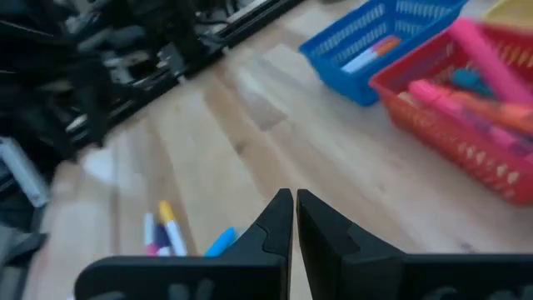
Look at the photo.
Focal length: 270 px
To line the gripper up with the yellow bin at (519, 15), it should move 23.4 centimetres right and 8.8 centimetres up.
To center the blue marker at (226, 238) on the tool axis, the gripper moves 5.0 centimetres left and 11.5 centimetres down.
Along the tool axis, the yellow bin at (519, 15) sits beyond the tool tip by 19.6 centimetres.
